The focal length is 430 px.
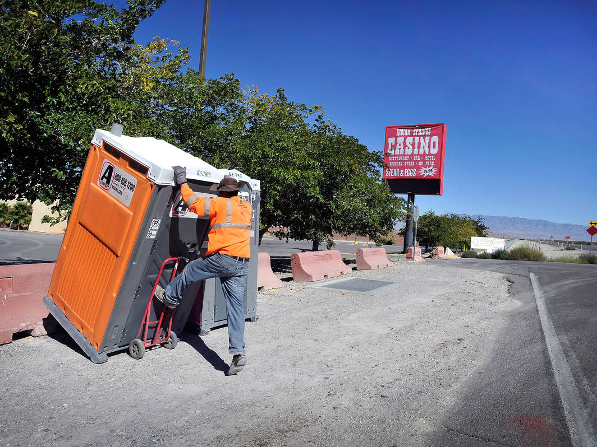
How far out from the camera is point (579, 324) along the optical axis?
24.2 ft

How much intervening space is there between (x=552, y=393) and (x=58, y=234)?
3803 centimetres

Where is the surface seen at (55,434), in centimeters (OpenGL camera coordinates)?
(-172, -149, -303)

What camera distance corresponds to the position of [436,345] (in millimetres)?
5641

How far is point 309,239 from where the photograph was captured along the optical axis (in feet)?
54.8

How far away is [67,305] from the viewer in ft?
15.6

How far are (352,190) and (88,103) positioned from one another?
31.7 ft

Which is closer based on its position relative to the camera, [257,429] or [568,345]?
[257,429]

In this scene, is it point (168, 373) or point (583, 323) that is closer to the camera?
point (168, 373)

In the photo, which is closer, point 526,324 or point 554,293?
point 526,324

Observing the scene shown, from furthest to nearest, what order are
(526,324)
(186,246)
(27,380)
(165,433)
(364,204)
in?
(364,204)
(526,324)
(186,246)
(27,380)
(165,433)

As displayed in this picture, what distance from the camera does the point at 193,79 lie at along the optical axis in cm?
1060

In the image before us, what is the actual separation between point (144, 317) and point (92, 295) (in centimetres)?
57

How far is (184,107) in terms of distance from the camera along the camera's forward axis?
34.7ft

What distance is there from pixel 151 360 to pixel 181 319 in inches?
29.9

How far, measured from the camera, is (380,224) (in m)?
18.2

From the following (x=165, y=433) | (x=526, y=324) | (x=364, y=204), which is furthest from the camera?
(x=364, y=204)

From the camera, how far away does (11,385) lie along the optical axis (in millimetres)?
3826

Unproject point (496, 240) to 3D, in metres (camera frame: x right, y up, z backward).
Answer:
(20.07, -1.73, -43.71)

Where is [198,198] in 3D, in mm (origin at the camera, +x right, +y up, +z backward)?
(-981, 252, -4226)

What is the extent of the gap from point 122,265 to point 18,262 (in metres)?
11.9

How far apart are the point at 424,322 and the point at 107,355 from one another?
187 inches

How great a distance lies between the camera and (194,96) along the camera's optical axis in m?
10.2
